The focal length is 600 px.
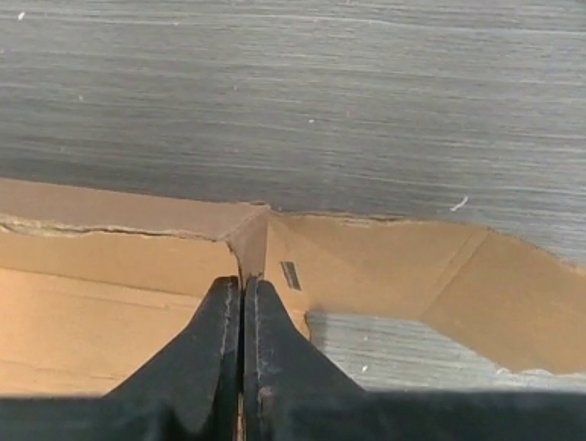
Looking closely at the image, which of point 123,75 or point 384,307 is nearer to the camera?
point 384,307

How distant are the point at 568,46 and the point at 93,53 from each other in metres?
0.298

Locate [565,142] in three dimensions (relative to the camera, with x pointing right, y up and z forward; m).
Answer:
(0.159, 0.046, 0.359)

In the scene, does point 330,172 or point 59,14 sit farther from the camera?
point 59,14

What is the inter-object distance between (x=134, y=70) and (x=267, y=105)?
0.093 metres

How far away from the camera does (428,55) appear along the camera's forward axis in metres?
0.370

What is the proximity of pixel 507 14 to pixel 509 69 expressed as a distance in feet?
0.112

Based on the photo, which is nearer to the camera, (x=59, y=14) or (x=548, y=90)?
(x=548, y=90)

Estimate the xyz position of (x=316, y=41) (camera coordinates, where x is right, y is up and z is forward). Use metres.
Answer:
(0.014, 0.112, 0.377)

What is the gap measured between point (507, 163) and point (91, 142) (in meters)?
0.260

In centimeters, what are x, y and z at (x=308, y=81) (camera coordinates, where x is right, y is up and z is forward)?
(1.0, 8.7, 37.5)

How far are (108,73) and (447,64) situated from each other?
21.7 cm

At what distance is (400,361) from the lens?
356 millimetres

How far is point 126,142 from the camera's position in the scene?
38.2 centimetres

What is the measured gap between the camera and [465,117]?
0.365 m

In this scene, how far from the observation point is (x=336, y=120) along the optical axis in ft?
1.219

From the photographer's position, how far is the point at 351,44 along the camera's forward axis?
37.5cm

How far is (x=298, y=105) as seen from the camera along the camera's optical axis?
14.75 inches

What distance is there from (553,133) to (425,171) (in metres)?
0.076

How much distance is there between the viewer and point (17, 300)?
0.387 m

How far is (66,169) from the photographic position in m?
0.384
